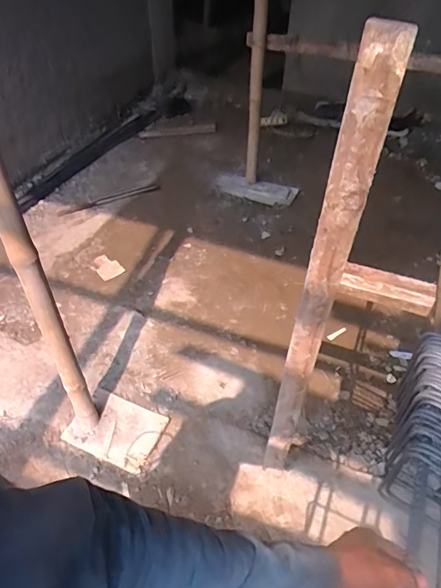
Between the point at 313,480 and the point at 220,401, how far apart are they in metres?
0.411

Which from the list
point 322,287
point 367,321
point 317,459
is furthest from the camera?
point 367,321

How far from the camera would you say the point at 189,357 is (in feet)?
5.963

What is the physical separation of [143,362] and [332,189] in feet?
4.087

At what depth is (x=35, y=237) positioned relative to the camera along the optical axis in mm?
2250

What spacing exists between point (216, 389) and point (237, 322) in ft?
1.211

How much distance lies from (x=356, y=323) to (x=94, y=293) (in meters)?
1.163

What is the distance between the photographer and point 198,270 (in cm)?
221.2

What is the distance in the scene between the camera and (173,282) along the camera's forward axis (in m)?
2.078

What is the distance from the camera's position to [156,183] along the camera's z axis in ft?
8.802

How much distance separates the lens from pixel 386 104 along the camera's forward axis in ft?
1.908

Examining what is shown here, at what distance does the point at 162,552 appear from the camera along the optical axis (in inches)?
14.80

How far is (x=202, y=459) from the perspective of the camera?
1.486m

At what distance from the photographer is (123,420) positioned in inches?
61.39

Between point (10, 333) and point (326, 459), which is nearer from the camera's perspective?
point (326, 459)

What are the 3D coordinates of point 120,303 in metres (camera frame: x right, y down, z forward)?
(-0.432, 0.040, 2.009)

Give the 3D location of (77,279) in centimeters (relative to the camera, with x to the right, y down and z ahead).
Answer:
(-64.7, -6.8, 210.3)

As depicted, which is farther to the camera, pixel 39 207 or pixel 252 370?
pixel 39 207

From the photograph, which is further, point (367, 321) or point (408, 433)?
point (367, 321)

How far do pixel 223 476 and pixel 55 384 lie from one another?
66.0cm

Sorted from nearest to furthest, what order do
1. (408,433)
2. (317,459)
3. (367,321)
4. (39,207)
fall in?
1. (408,433)
2. (317,459)
3. (367,321)
4. (39,207)

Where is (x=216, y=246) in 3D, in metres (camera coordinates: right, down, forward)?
(-0.022, -0.232, 2.274)

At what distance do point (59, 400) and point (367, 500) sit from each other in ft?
3.431
